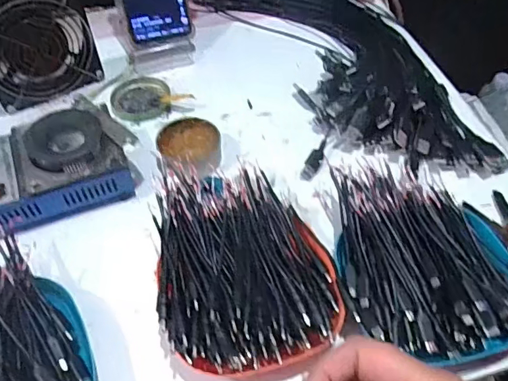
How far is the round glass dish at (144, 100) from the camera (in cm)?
54.9
